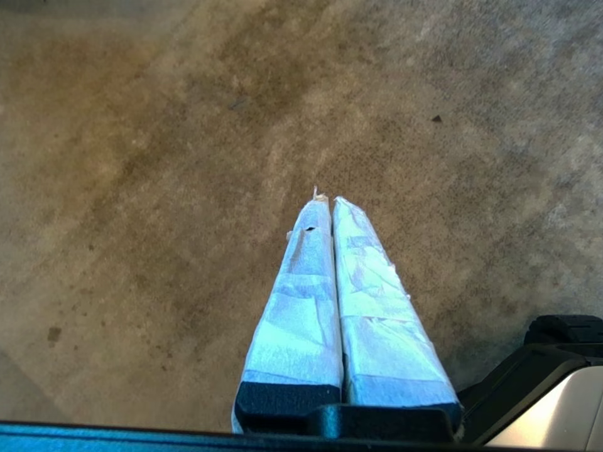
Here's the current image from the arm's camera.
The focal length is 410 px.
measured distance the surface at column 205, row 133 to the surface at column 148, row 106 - 3.6 in
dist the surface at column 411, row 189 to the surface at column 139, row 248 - 15.6 in
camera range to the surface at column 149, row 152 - 22.9 in
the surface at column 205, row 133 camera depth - 22.9 in
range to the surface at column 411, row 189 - 22.8 in
